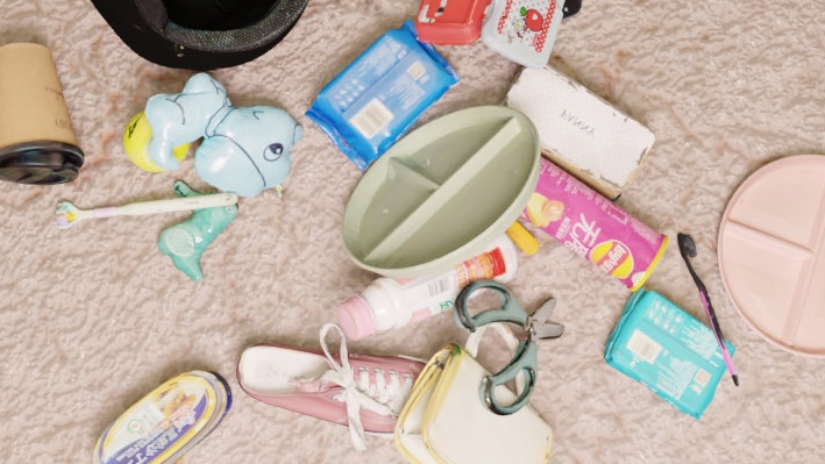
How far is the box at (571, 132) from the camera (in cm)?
117.2
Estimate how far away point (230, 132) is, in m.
1.082
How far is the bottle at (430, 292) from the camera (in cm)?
108.8
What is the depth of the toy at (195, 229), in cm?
112.1
